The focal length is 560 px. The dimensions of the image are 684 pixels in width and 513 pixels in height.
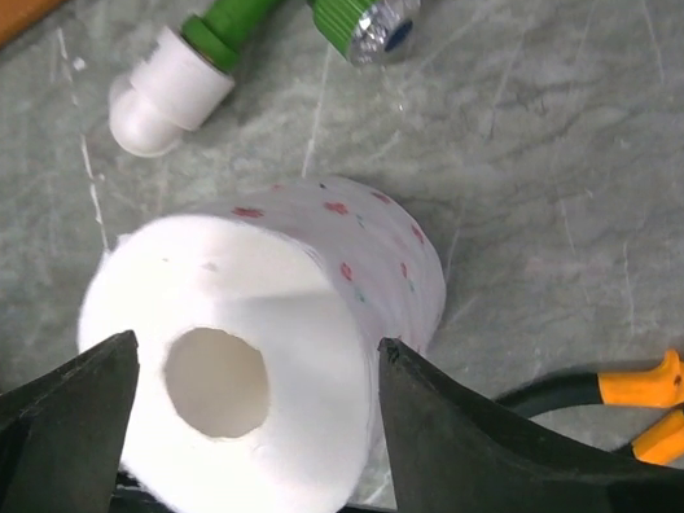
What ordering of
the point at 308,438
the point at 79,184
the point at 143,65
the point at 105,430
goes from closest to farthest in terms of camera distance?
the point at 105,430, the point at 308,438, the point at 143,65, the point at 79,184

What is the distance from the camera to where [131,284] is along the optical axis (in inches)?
6.92

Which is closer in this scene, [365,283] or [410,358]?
[410,358]

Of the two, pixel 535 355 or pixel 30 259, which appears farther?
pixel 30 259

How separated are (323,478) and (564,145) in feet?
0.528

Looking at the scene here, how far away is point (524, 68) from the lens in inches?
9.24

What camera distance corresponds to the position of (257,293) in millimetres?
163

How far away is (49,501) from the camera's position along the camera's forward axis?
8.8 centimetres

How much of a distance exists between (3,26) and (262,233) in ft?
0.722

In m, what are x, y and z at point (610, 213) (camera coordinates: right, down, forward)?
(0.106, -0.017, 0.238)

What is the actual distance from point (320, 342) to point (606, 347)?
0.489 feet

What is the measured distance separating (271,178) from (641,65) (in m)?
0.158

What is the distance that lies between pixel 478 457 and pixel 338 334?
0.085m

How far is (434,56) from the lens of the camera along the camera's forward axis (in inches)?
9.55

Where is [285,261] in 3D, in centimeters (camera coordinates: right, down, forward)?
(-1.6, 0.1, 15.7)

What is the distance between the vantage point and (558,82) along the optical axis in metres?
0.232

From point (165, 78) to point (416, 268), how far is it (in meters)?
0.129

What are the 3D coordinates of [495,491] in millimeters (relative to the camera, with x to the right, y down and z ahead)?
(18, 28, 69)

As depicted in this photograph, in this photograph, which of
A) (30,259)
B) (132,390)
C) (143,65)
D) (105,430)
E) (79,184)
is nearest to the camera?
(105,430)

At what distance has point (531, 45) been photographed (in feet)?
0.762

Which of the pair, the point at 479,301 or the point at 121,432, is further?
the point at 479,301

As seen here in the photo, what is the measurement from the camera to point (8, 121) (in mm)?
317

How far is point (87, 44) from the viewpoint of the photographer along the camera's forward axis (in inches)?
11.37
